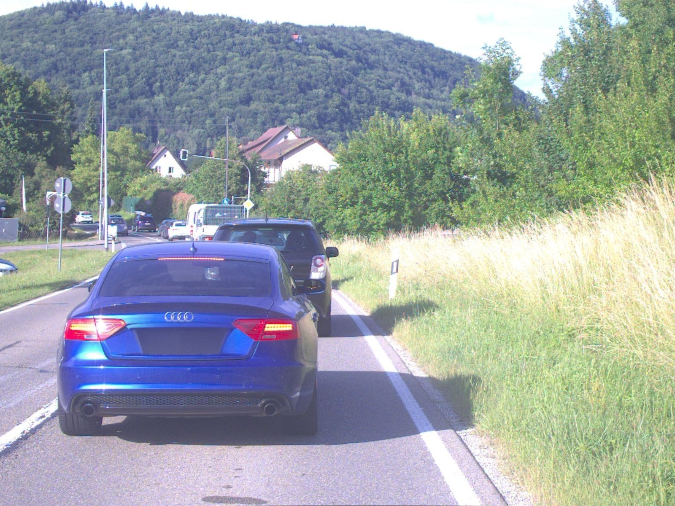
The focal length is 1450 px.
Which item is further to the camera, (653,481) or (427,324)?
(427,324)

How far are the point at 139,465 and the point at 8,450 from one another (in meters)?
1.12

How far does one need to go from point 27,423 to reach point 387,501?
390 cm

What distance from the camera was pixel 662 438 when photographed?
8.84m

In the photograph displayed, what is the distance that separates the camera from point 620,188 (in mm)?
27862

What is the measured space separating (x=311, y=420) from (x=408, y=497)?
176 centimetres

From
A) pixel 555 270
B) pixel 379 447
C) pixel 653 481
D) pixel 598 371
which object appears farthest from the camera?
pixel 555 270

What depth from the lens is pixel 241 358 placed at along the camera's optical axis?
9336mm

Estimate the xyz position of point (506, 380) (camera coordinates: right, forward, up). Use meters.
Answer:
(1.49, 12.73, -1.12)

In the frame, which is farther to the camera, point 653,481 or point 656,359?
point 656,359

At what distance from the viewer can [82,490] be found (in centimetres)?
832

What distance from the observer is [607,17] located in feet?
111

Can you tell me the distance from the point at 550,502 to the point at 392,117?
61137 mm

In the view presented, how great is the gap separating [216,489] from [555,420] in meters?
2.79

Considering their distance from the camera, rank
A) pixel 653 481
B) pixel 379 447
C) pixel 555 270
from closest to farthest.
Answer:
pixel 653 481, pixel 379 447, pixel 555 270

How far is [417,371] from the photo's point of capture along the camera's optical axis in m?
15.2

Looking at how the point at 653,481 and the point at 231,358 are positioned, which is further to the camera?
the point at 231,358

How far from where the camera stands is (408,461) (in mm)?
9333

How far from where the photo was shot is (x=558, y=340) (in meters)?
16.8

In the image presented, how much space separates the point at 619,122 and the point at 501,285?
6.03 metres

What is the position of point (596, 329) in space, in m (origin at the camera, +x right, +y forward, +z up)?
(3.00, 16.76, -0.88)

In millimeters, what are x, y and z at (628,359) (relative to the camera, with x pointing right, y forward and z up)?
(2698, 13384, -979)

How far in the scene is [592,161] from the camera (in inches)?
1246
